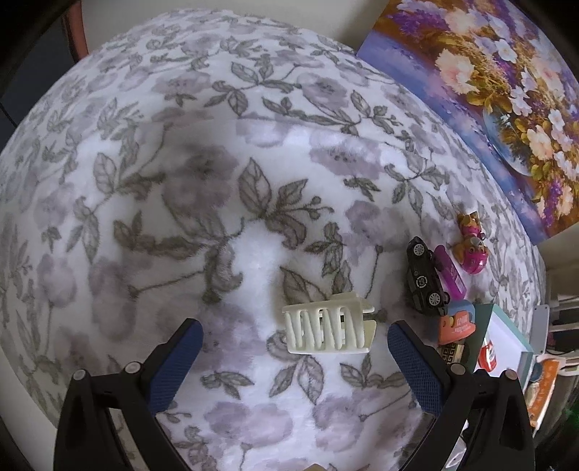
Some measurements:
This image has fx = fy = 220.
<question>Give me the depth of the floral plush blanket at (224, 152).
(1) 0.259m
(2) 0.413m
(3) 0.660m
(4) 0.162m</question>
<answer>(4)</answer>
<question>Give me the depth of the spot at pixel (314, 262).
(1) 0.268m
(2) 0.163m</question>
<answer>(2)</answer>
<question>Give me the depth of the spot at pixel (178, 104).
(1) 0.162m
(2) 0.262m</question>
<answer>(1)</answer>
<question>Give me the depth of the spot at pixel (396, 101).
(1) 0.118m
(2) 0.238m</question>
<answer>(2)</answer>
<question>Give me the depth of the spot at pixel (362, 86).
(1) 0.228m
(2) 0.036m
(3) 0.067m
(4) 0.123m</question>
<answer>(1)</answer>
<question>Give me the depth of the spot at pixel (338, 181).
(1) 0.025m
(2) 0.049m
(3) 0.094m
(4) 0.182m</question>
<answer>(4)</answer>
